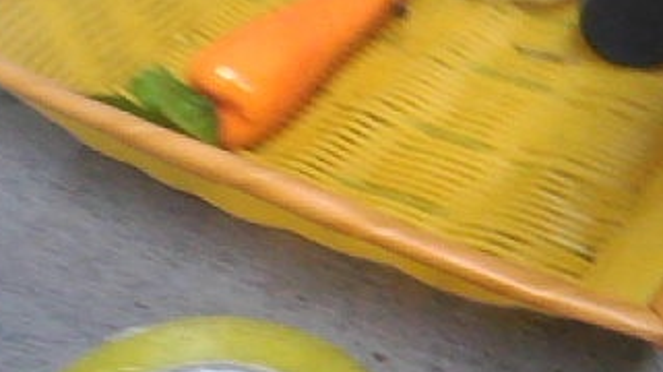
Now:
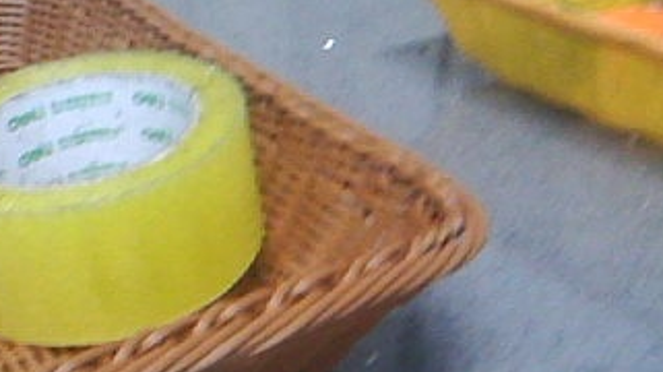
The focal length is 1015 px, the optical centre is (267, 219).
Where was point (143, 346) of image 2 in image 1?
out of view
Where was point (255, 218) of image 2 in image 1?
out of view
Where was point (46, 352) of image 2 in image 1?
out of view
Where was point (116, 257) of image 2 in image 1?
out of view
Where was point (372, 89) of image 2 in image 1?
out of view
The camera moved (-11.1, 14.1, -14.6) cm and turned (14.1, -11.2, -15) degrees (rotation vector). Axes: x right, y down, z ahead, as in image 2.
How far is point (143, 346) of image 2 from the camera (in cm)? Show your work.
Same point in image 1: out of view, so can't triangulate
Estimated depth ≈ 23.5 cm
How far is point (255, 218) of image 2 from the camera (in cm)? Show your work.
Same point in image 1: out of view, so can't triangulate
Estimated depth ≈ 33.5 cm
